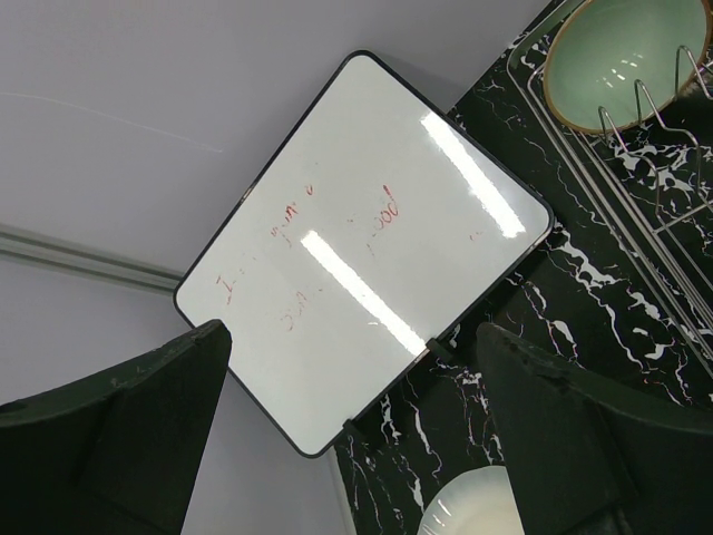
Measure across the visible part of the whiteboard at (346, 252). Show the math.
True span ≈ 28.6 cm
Edges: (264, 169), (431, 337)
Apparent span = sqrt((431 - 264)^2 + (337 - 169)^2) = 237 px
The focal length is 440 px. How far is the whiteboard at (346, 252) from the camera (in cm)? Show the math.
Distance = focal length * true span / apparent span = 440 * 28.6 / 237 = 53.1 cm
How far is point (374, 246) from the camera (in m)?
0.499
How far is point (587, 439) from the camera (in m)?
0.079
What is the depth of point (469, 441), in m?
0.455
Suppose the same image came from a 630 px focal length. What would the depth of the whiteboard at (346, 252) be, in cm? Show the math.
Distance = focal length * true span / apparent span = 630 * 28.6 / 237 = 76.0 cm
